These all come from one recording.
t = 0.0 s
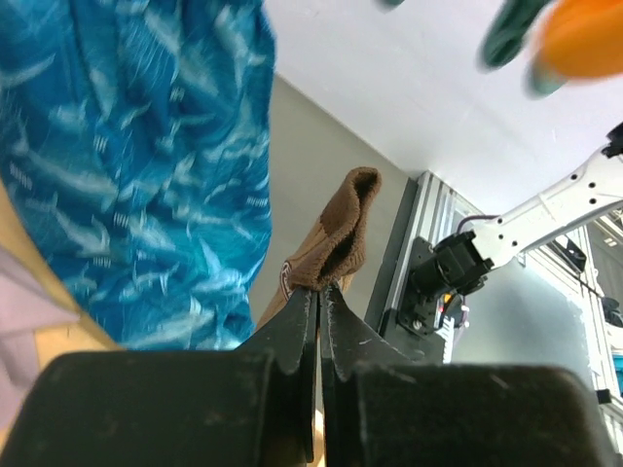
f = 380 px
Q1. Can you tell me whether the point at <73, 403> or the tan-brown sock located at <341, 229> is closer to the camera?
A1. the point at <73, 403>

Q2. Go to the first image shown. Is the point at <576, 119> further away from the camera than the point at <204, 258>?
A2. yes

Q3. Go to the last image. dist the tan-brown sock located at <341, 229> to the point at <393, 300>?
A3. 506 millimetres

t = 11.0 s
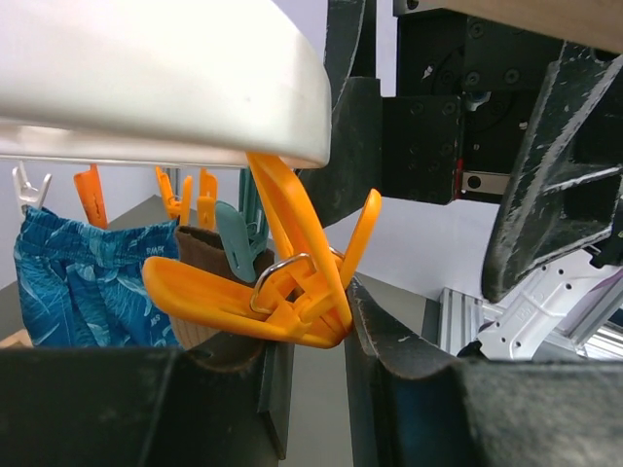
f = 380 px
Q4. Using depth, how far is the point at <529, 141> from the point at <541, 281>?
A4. 458 millimetres

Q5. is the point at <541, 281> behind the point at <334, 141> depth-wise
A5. yes

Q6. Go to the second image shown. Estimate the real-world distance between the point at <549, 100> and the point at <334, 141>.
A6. 74 millimetres

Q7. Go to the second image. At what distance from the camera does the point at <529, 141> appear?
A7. 103 millimetres

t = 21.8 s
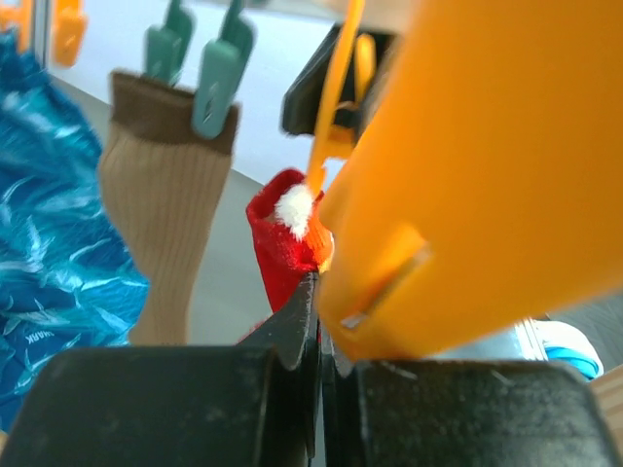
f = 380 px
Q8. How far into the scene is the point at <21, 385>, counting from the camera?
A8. 356 millimetres

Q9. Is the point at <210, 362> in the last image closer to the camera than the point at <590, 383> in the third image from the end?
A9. yes

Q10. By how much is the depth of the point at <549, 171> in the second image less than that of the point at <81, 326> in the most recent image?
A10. 297 millimetres

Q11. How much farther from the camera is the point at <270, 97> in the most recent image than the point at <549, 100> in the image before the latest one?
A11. 651 millimetres

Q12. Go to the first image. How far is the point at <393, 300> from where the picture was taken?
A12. 612 millimetres

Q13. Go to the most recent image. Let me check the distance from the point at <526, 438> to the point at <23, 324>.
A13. 460 millimetres

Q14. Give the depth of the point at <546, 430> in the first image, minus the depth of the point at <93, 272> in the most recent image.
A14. -393 millimetres

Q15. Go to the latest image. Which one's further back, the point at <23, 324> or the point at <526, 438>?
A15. the point at <23, 324>

